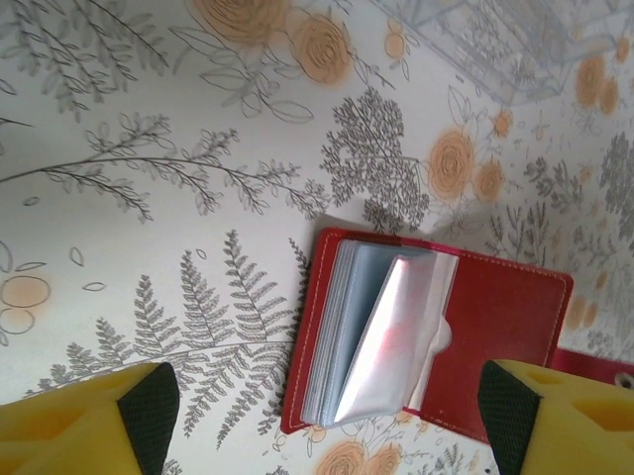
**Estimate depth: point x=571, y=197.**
32.4 cm.

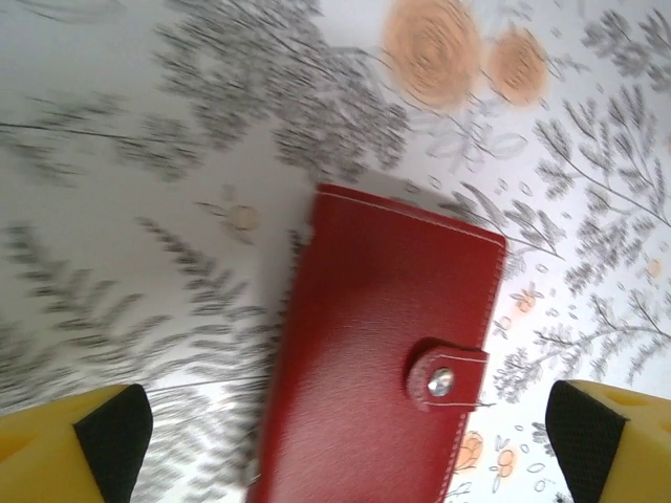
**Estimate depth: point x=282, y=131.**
12.6 cm.

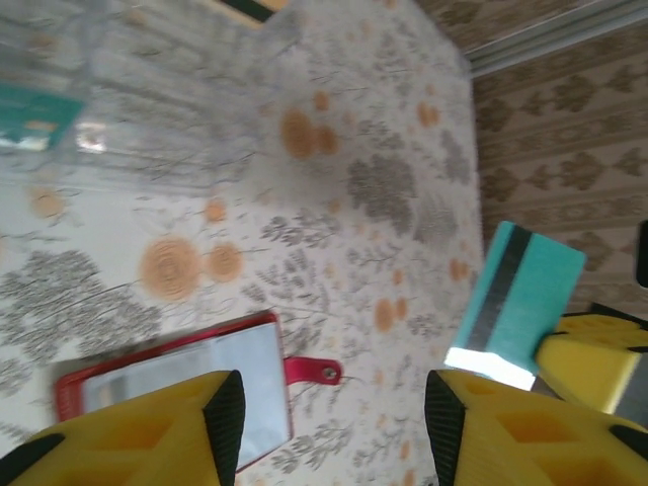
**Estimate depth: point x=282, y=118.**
34.8 cm.

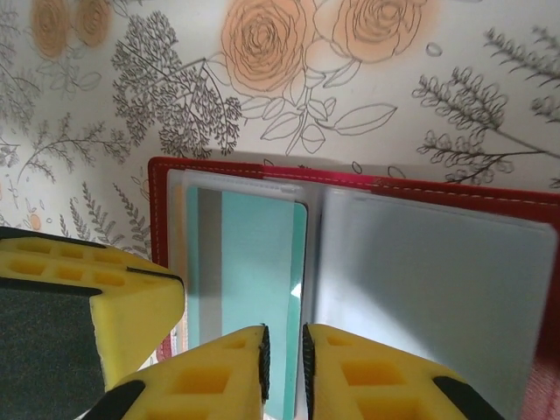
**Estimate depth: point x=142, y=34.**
15.5 cm.

